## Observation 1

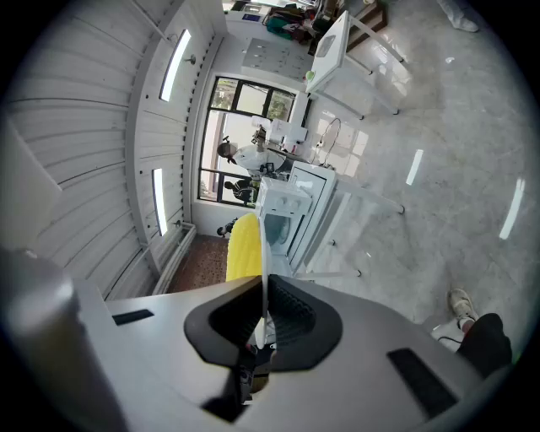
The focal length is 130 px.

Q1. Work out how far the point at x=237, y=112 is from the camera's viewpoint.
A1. 2.77 m.

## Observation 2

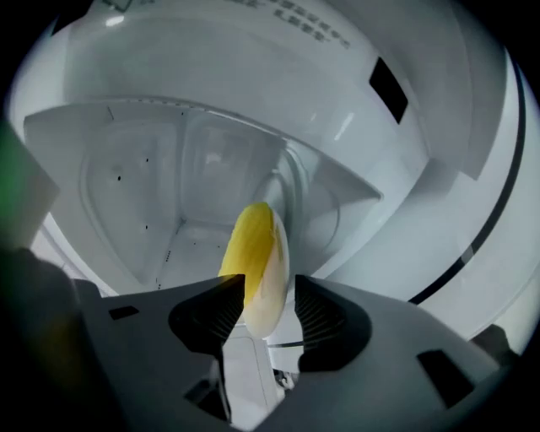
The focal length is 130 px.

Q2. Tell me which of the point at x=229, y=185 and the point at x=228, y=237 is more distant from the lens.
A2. The point at x=228, y=237.

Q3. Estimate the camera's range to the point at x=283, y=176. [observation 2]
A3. 0.16 m.

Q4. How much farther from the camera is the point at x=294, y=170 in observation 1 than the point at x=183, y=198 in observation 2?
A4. 0.70 m.

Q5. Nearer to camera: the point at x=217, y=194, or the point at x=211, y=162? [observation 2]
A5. The point at x=211, y=162.

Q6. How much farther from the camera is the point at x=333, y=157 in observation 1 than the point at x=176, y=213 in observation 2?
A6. 1.41 m.

